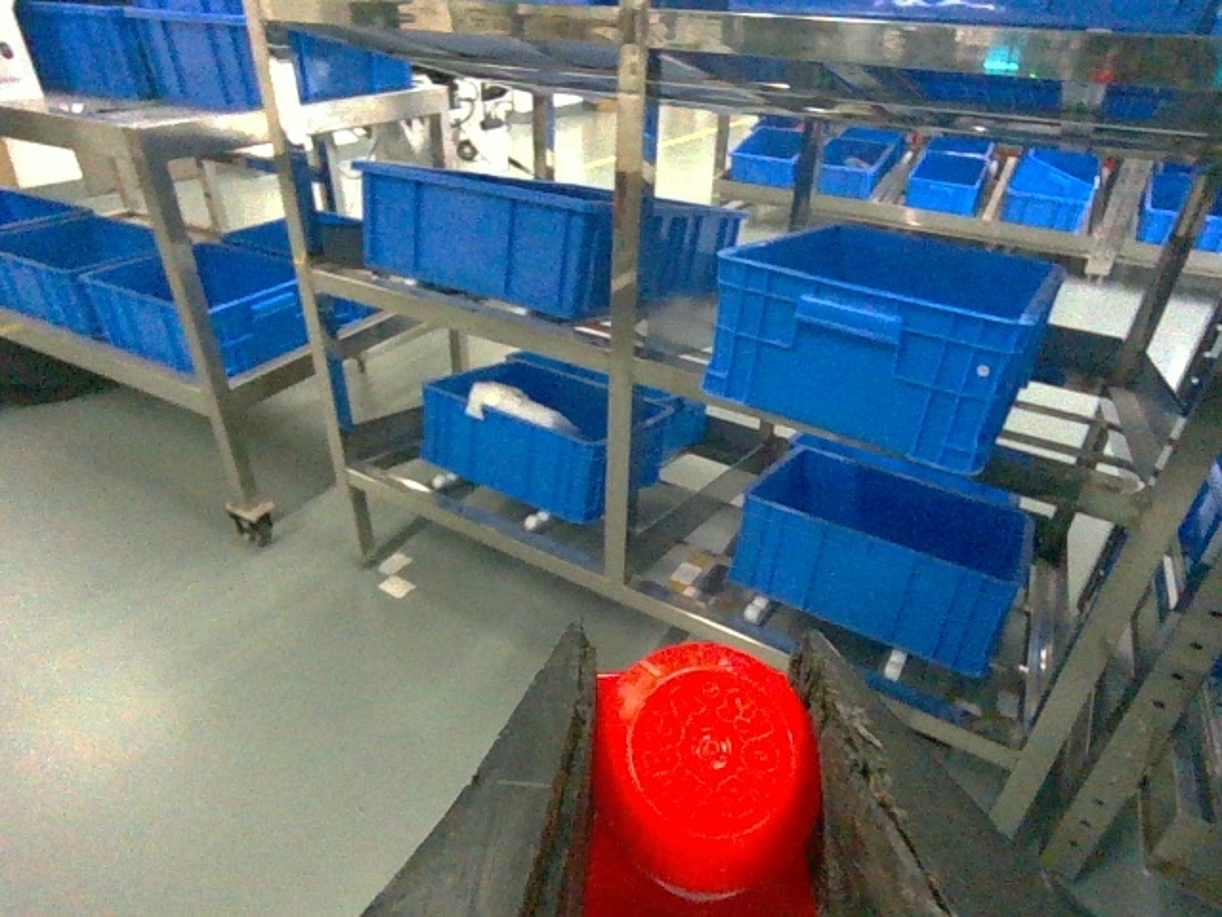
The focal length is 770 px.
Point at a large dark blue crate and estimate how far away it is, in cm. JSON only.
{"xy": [909, 562], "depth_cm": 112.3}
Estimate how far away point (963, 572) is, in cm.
108.9
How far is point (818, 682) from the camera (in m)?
0.083
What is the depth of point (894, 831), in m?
0.067
